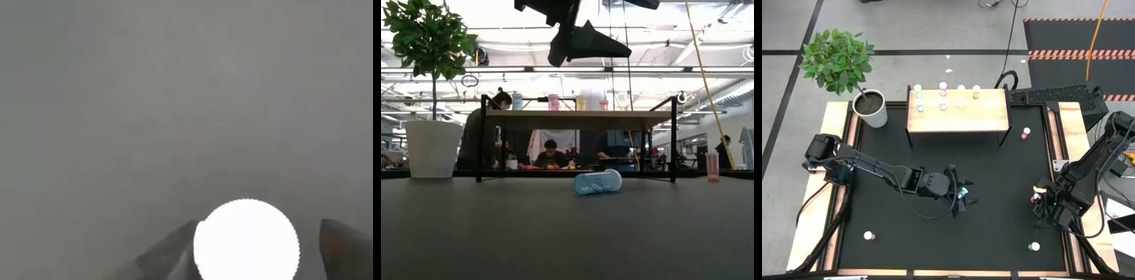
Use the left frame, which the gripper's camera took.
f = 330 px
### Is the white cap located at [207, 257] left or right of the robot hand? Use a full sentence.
The side of the gripper that the white cap located at [207, 257] is on is the left.

